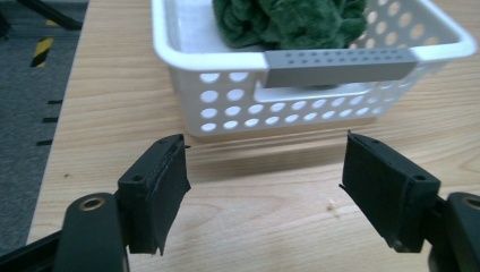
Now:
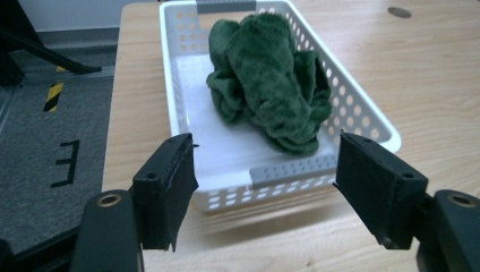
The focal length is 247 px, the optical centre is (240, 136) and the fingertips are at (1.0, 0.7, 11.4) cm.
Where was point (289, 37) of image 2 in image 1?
out of view
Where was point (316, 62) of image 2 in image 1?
out of view
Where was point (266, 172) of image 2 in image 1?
[288, 57]
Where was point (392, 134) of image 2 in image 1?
[461, 37]
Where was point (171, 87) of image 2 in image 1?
out of view
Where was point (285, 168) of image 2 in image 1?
[317, 55]
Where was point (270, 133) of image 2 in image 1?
[286, 43]
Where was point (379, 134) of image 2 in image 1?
[439, 41]
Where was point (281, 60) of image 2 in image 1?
out of view
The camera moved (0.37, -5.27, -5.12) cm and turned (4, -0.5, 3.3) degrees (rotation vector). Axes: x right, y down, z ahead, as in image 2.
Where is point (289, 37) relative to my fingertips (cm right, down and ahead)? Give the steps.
Same point in image 1: out of view, so can't triangulate
Depth ≈ 23.9 cm
Right of the camera = (x − centre x) × depth / focal length = (289 − 240) × 23.9 / 247 = 4.7 cm
Down from the camera = (y − centre y) × depth / focal length = (37 − 136) × 23.9 / 247 = -9.6 cm
From the fingertips = (right, down, depth) − fingertips = (4.7, -9.6, 23.9) − (1.0, 0.7, 11.4) = (3.7, -10.3, 12.5) cm
Would closing now pinch that exact spot? no
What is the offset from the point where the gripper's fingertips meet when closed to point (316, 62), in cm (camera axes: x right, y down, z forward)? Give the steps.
Same point in image 1: out of view, so can't triangulate
Depth ≈ 24.3 cm
Right of the camera = (x − centre x) × depth / focal length = (316 − 240) × 24.3 / 247 = 7.5 cm
Down from the camera = (y − centre y) × depth / focal length = (62 − 136) × 24.3 / 247 = -7.3 cm
From the fingertips = (right, down, depth) − fingertips = (7.5, -7.3, 24.3) − (1.0, 0.7, 11.4) = (6.5, -8.0, 12.9) cm
Would closing now pinch that exact spot? no
